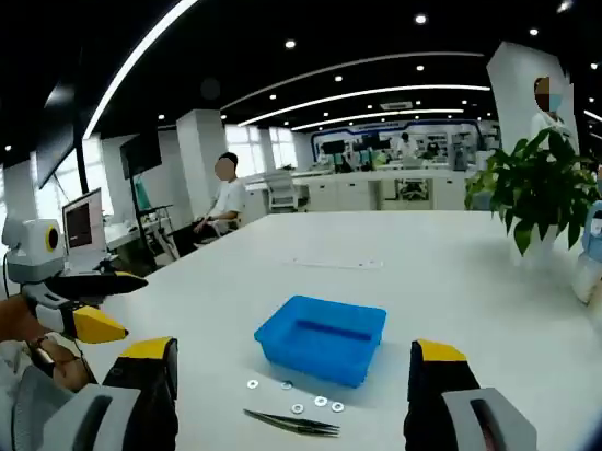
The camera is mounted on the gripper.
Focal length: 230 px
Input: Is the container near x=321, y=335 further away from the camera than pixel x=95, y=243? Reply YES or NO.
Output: NO
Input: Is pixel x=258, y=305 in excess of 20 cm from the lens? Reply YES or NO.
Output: YES
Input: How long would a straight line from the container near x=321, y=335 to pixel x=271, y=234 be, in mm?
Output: Roughly 625 mm.
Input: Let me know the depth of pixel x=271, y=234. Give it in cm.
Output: 93.7 cm.
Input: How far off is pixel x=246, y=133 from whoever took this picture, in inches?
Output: Roughly 216.6 in from the viewpoint.
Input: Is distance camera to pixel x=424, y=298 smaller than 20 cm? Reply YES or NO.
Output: NO
